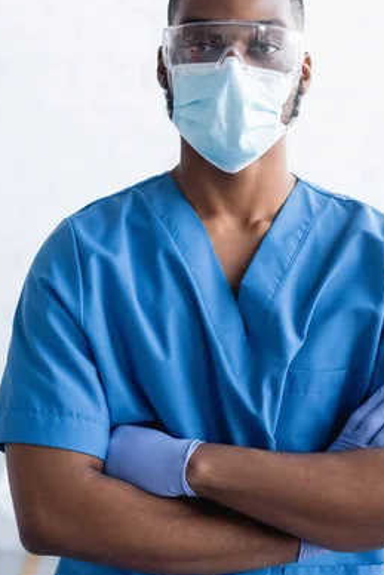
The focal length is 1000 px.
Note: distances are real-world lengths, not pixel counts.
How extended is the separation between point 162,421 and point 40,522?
15 cm

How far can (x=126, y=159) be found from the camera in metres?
2.72

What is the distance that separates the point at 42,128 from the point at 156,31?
1.31 ft

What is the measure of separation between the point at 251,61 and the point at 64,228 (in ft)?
0.88

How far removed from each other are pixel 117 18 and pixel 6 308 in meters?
0.84

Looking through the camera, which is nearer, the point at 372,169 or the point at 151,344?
the point at 151,344

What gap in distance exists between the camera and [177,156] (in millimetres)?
2720

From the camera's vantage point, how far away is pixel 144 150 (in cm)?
271

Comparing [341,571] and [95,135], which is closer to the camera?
[341,571]

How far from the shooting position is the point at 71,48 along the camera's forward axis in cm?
266

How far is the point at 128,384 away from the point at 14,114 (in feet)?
5.84

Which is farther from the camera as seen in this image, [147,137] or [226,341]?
[147,137]

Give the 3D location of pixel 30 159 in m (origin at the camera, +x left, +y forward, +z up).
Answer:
(0.43, 2.70, 0.34)

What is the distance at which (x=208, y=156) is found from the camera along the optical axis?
109 centimetres

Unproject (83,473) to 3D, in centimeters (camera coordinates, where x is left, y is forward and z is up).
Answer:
(10, 98, -18)

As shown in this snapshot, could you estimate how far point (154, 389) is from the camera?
1.01 m

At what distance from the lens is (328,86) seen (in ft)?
8.99

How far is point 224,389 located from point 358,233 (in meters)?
0.23

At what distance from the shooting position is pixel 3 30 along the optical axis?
2641 millimetres

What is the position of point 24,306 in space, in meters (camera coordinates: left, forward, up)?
(0.17, 1.04, -0.02)

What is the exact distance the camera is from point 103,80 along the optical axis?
268 cm
